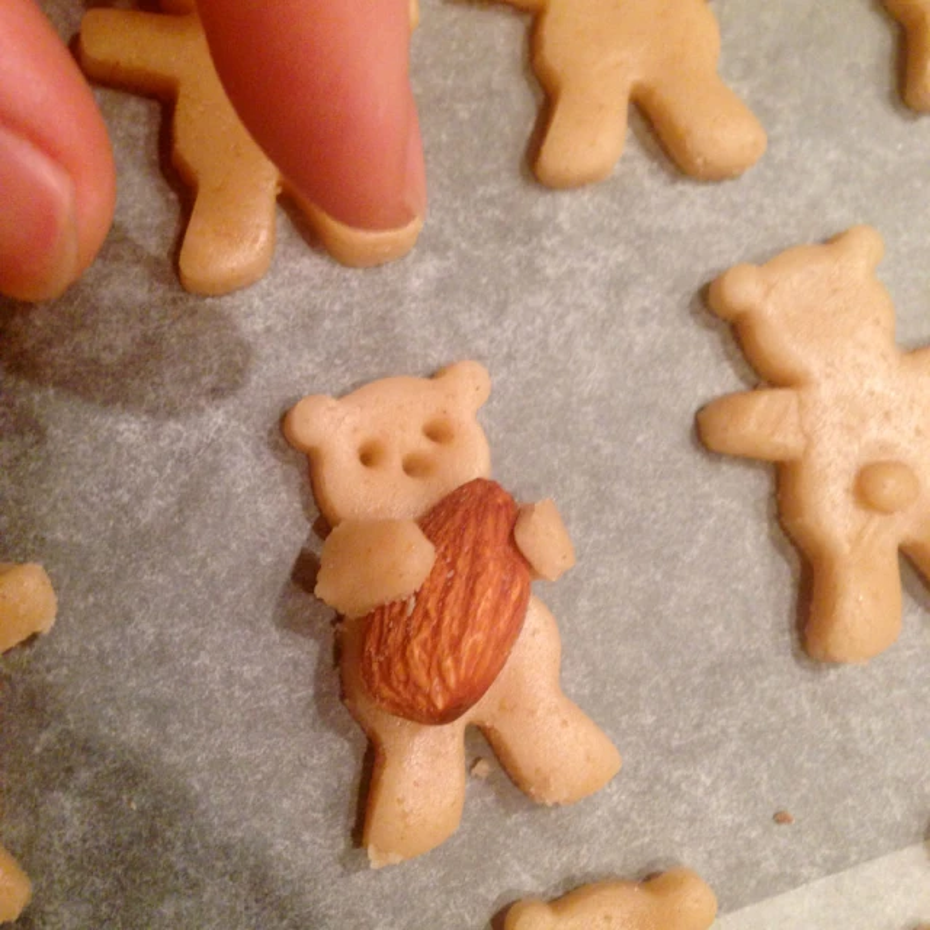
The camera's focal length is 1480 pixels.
length estimate for the almond @ (452, 612): 0.9 inches
the almond @ (452, 612) span across: 0.5 inches
the bear cookie head @ (394, 443) width across: 0.7 inches
point-to-point distance the almond @ (452, 612)–the bear cookie head @ (394, 443): 0.7 inches
